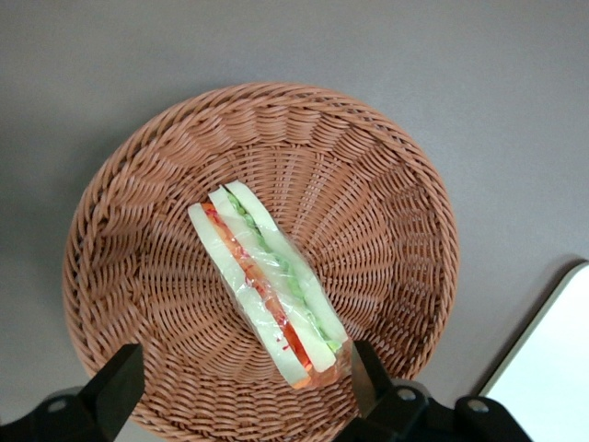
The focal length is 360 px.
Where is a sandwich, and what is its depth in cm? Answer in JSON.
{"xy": [272, 284], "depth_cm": 21.8}
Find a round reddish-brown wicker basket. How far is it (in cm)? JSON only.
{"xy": [356, 195], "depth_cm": 30.0}
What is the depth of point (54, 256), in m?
0.28
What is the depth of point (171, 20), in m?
0.25
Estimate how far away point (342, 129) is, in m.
0.26
